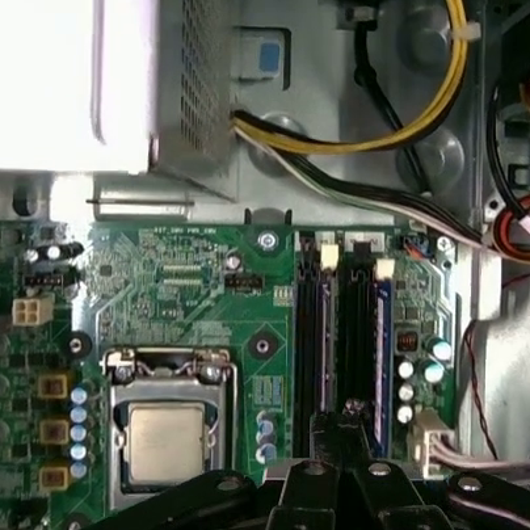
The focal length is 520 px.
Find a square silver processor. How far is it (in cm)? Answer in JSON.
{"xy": [165, 432], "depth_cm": 20.6}
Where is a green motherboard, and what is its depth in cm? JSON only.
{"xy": [75, 367], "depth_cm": 20.9}
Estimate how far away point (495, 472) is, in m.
0.17
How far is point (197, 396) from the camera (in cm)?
20.7
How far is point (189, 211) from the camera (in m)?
0.22
